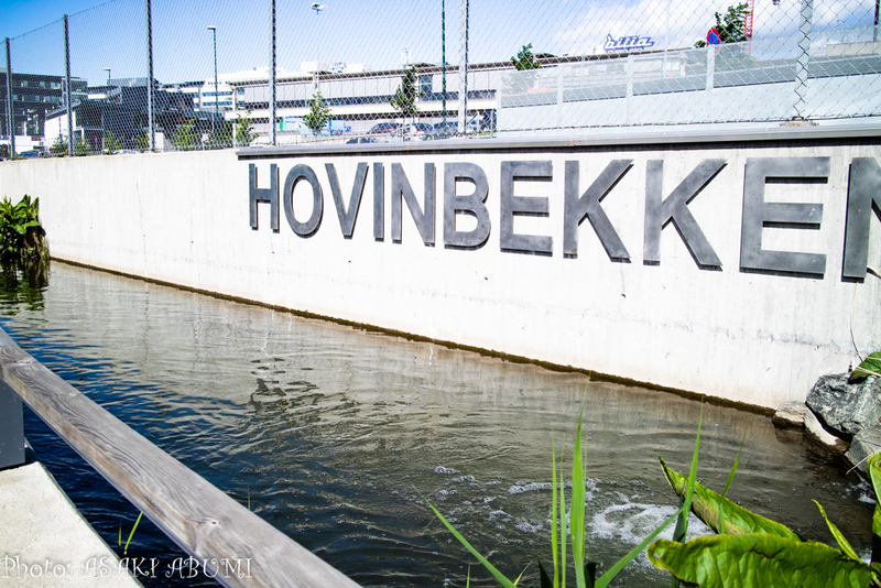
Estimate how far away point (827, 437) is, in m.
4.414
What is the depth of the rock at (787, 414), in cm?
472.3
